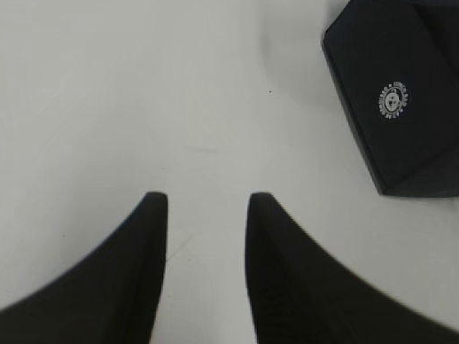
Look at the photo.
how much left or right till im lined up with the logo
Give it in inches. Leave out the unit. Use signs: + is right.

6

In the direction the fingers point, how far is the logo ahead of the jaws, in inches? Leave out the unit.

10

